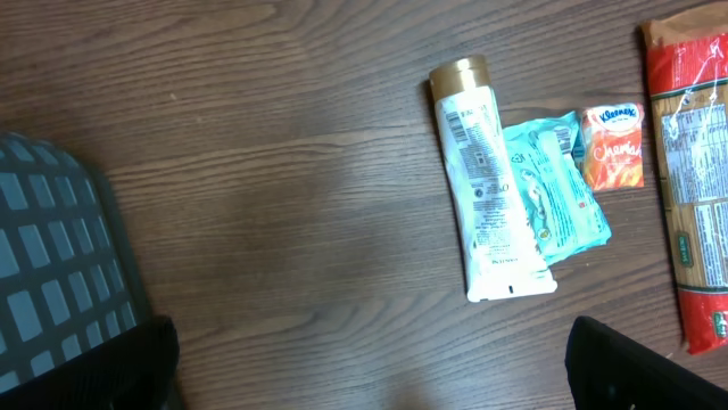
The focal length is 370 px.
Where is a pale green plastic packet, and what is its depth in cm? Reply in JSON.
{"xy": [567, 220], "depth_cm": 31.7}
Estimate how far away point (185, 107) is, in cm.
33.3
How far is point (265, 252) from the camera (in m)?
0.345
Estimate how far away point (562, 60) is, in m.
0.337
